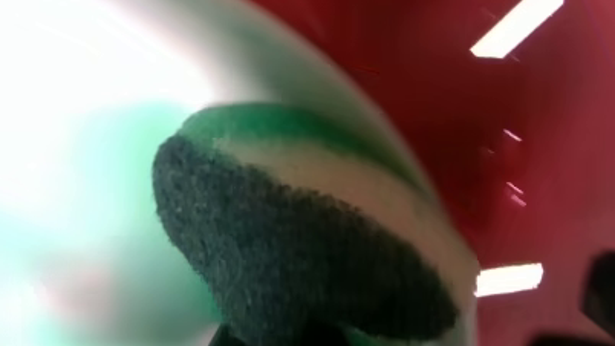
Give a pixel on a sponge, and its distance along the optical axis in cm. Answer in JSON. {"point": [300, 256], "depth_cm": 7.6}
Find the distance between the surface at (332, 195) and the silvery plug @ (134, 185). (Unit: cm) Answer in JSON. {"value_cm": null}
